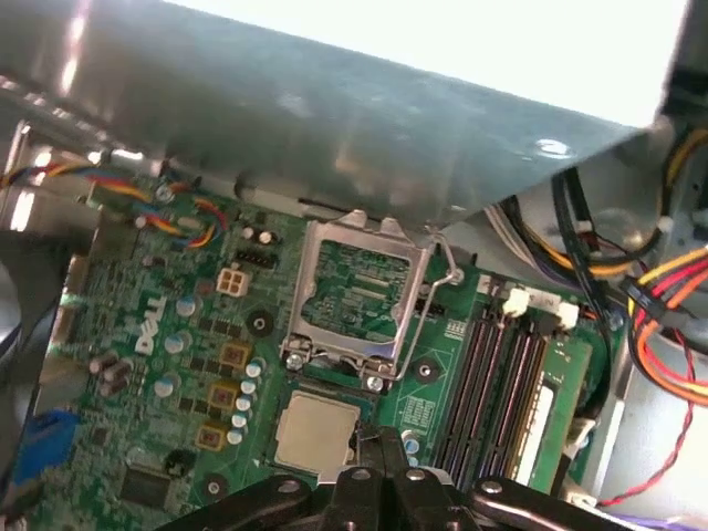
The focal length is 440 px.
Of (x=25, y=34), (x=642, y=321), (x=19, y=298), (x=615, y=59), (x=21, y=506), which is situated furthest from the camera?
(x=21, y=506)

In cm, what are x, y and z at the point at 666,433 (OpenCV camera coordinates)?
(14.3, 7.4, 19.8)

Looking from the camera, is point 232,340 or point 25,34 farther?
point 232,340

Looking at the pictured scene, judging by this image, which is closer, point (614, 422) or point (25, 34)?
point (25, 34)

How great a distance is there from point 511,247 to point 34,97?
18.2 centimetres

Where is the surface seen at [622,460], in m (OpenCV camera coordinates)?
(0.124, 0.088, 0.200)

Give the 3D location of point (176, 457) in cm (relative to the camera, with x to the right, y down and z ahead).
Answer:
(-7.8, 8.1, 18.9)

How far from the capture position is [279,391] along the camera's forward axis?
19.1 cm

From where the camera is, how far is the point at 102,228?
16.7cm

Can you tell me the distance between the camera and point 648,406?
0.199m

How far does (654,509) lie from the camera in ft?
0.648

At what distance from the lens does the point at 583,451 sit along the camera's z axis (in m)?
0.195

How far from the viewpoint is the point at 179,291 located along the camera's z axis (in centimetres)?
19.3

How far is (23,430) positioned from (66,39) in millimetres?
128

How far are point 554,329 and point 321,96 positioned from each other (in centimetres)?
14.8

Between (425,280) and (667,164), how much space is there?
118 mm

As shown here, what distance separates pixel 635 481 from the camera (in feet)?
0.657

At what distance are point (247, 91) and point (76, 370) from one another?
0.160m

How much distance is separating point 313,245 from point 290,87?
104 millimetres

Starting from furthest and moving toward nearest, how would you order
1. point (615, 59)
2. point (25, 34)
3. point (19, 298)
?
point (19, 298) > point (25, 34) > point (615, 59)

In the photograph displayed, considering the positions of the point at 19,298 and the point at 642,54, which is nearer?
the point at 642,54

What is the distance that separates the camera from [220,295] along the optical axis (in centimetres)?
19.3

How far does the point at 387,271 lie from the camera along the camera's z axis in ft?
0.637
